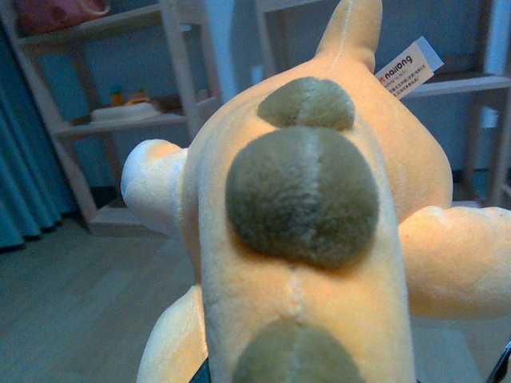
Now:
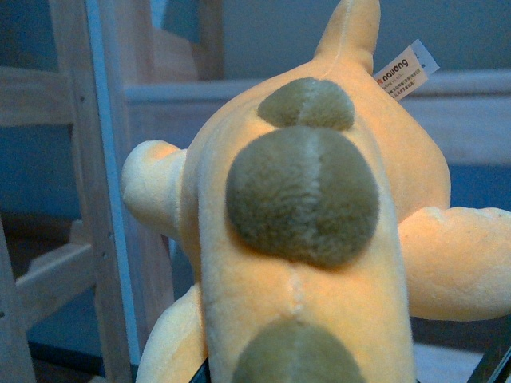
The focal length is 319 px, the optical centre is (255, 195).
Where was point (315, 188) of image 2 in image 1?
moved
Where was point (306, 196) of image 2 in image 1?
moved
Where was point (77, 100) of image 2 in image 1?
out of view
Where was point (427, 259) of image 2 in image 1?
moved
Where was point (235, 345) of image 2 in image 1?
on the gripper
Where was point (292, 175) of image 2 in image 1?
moved
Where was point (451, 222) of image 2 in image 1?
moved
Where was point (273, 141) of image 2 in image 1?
moved
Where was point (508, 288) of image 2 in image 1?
moved
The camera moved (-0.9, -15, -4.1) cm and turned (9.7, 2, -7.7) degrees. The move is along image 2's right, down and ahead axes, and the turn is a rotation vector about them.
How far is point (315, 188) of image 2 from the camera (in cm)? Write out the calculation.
Match in image 1: it moved, so can't triangulate
Estimated depth ≈ 5.3 cm
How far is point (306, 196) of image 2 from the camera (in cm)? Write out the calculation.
Match in image 1: it moved, so can't triangulate
Estimated depth ≈ 5.2 cm
